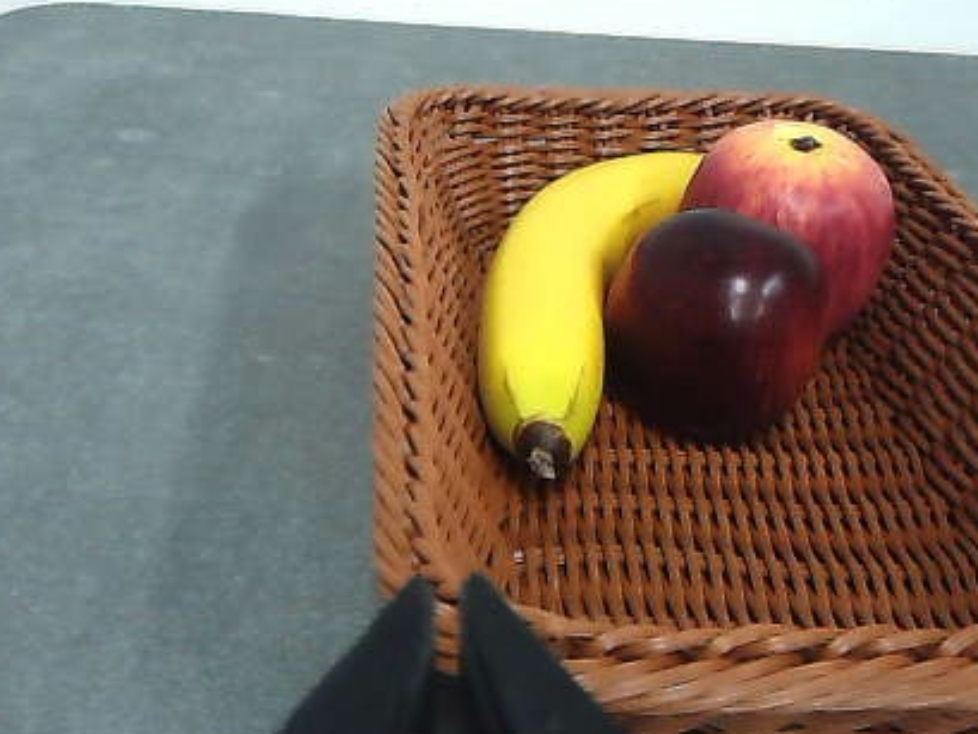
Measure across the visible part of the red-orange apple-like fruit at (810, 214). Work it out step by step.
Real span ~ 6.7 cm
Edges: (728, 134), (878, 279)
Apparent span = sqrt((878 - 728)**2 + (279 - 134)**2) = 209 px
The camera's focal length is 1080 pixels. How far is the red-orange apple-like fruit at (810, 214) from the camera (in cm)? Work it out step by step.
Depth = focal length * real span / apparent span = 1080 * 6.7 / 209 = 34.6 cm
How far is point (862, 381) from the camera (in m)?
0.359
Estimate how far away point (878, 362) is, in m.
0.357
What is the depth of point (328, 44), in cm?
67.1
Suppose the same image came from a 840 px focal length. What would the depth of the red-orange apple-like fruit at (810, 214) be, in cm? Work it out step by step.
Depth = focal length * real span / apparent span = 840 * 6.7 / 209 = 26.9 cm
